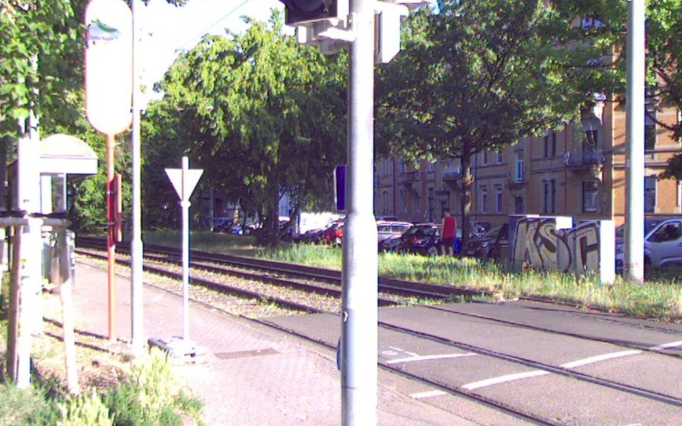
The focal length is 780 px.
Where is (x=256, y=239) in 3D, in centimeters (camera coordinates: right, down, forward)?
(-368, 110, 3391)

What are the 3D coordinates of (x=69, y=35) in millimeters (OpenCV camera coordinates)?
(-2176, -1368, 6226)

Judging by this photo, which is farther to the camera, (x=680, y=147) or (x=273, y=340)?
(x=680, y=147)

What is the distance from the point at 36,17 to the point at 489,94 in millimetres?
24289

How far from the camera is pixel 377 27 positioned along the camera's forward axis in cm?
344

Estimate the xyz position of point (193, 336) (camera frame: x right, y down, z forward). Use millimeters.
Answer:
(-1541, 1249, 8115)

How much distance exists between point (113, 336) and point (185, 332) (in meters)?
0.87

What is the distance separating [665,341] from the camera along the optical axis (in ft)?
30.4

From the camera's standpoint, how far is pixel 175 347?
755cm

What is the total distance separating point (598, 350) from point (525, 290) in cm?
595

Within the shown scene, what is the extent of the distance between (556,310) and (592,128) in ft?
129

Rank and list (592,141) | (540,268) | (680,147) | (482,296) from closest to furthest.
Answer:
(482,296), (540,268), (680,147), (592,141)

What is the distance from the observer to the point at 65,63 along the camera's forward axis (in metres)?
5.85

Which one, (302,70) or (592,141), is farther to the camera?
(592,141)

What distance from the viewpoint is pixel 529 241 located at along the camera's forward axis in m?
17.2

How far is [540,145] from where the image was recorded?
53509mm

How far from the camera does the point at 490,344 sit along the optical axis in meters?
9.11

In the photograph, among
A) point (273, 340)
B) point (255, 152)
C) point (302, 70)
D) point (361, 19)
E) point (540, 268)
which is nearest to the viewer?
point (361, 19)

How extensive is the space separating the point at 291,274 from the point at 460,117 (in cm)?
1016

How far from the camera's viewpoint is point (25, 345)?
287 inches

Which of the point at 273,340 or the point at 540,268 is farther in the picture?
the point at 540,268

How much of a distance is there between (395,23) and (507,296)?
1131 cm

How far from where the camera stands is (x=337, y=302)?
1465cm
